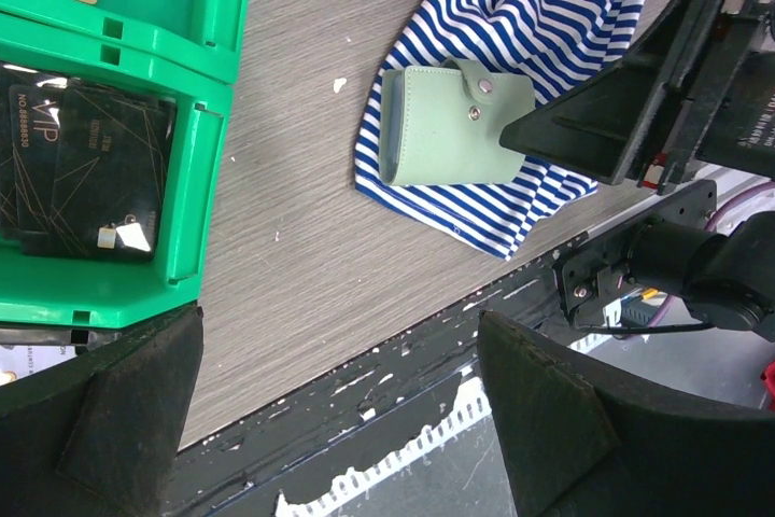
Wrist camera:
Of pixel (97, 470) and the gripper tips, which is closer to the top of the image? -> the gripper tips
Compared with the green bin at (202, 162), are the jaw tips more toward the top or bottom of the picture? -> bottom
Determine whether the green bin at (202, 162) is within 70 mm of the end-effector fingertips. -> nope
